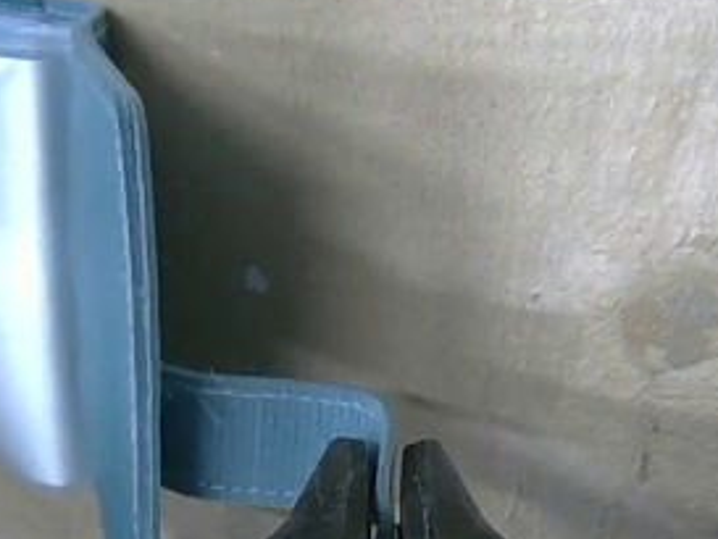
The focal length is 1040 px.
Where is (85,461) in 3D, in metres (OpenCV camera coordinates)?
(-0.055, 0.039, 0.209)

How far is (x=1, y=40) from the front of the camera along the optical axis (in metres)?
0.201

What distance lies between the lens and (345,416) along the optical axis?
16.0 cm

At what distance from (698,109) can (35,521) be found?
0.682ft

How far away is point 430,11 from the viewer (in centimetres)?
15.3

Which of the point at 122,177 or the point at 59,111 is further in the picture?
the point at 59,111

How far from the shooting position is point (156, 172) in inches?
7.94

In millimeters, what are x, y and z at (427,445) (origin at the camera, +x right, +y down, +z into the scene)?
(9, 24, 139)

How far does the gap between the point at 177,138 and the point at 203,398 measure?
0.173 ft

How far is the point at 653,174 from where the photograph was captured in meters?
0.136

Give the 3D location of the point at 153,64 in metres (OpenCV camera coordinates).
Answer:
(-0.037, -0.037, 0.194)

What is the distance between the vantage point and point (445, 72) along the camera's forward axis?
15.4 centimetres

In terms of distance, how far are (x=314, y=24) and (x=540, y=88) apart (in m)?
0.042

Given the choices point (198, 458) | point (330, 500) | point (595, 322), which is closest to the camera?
point (330, 500)

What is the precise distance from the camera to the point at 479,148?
0.501 ft

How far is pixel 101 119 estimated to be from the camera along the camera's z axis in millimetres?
172

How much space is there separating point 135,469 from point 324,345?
0.127 feet

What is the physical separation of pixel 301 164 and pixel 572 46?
0.179 feet

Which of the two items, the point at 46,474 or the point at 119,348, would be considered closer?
the point at 119,348

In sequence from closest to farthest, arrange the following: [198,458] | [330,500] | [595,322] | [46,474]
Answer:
[330,500] < [595,322] < [198,458] < [46,474]

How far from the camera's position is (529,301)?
153mm

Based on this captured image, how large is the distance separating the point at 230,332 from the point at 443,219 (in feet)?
0.189
